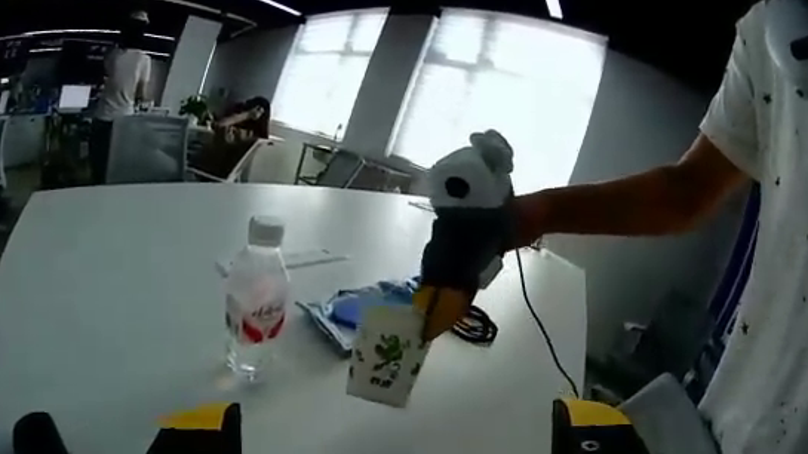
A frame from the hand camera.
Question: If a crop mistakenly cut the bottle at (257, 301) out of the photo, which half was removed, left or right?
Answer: left

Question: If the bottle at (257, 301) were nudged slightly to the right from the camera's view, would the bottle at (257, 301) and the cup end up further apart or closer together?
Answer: closer together

